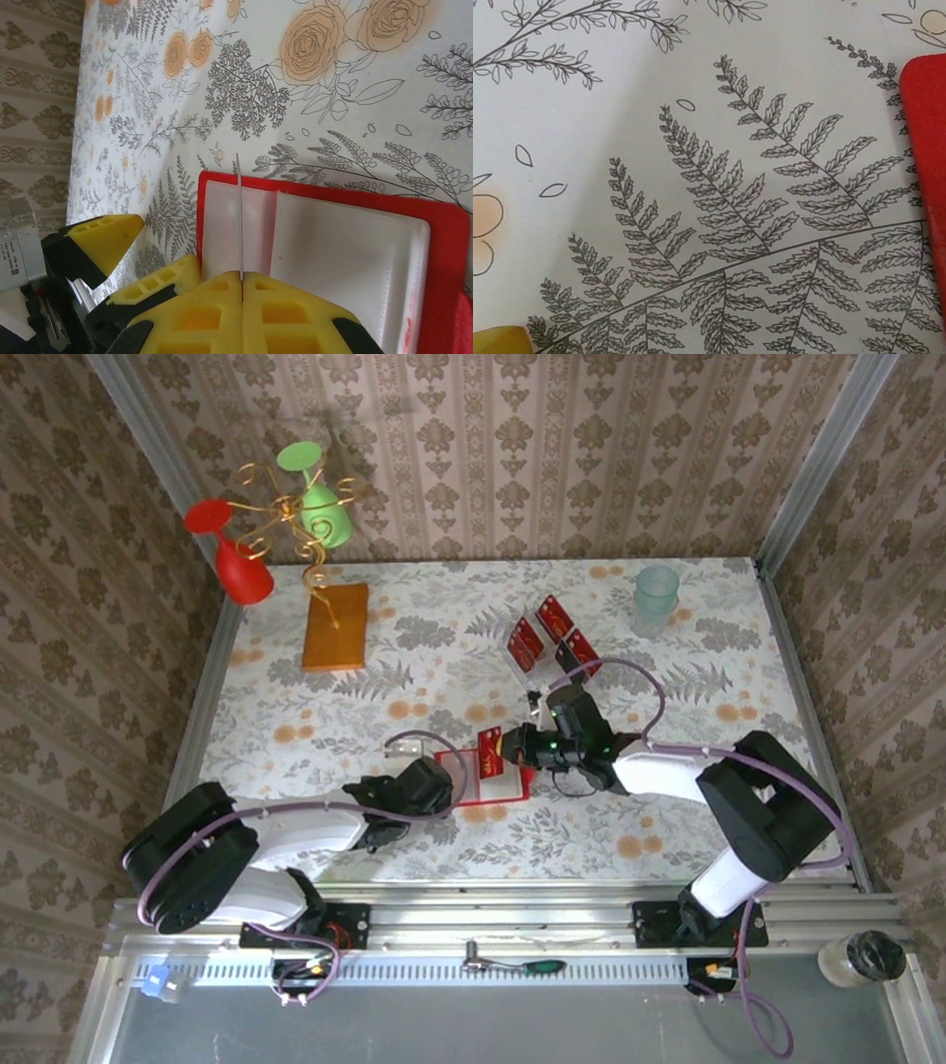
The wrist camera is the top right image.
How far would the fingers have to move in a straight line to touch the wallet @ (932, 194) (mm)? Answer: 53 millimetres.
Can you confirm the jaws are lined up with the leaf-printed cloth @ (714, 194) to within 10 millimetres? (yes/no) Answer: No.
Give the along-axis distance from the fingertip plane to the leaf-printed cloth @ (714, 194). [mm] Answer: 25 millimetres.
